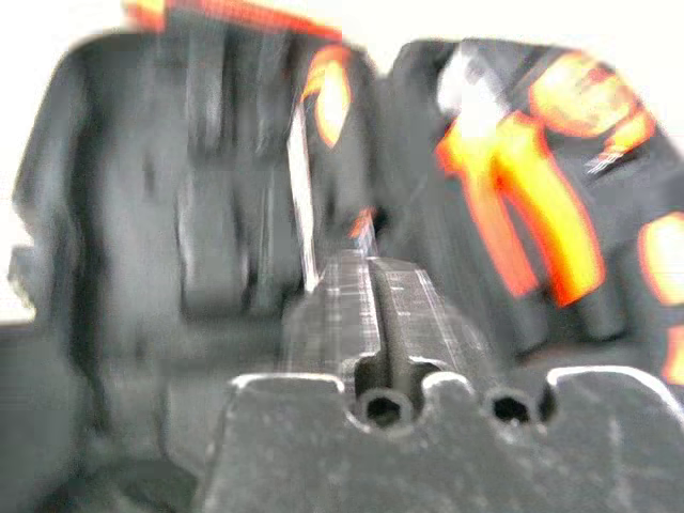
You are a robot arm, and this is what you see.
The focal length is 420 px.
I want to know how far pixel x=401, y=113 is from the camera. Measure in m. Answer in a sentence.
Relative to the camera, pixel x=401, y=113 sits at a depth of 0.227 m.
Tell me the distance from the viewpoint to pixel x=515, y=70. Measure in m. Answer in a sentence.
Seen from the camera, pixel x=515, y=70 lies at a depth of 0.234 m.
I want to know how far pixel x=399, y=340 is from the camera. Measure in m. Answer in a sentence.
Measured from the camera, pixel x=399, y=340 is 0.068 m away.
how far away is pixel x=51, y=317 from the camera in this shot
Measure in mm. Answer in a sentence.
The estimated depth of pixel x=51, y=317 from the camera is 156 mm.
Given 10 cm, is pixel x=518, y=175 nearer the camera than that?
no
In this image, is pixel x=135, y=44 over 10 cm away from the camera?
yes
